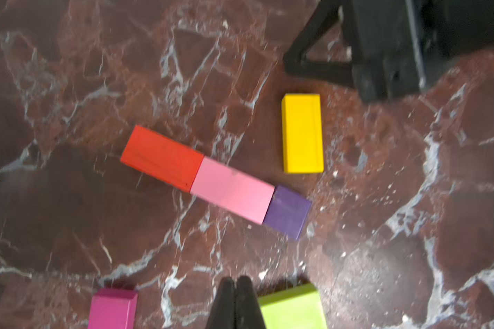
Question: Need to know: does aligning with the small purple cube require a leftward move of the jaws? (yes/no)
Answer: No

Question: Which is more near to the fingers, the yellow rectangular bar at (302, 133) or the pink rectangular bar at (232, 196)?
Answer: The pink rectangular bar

Question: Sideways adjustment for the red rectangular bar at (162, 158) (cm)?
Answer: Left 5.7 cm

Question: State the up/down offset of the red rectangular bar at (162, 158) from the gripper's pointing line in the gripper's own frame. Report lengths in cm.
Answer: Up 0.5 cm

Question: Tell me the distance between the camera and the small purple cube. Report lengths in cm.
Answer: 18.0 cm

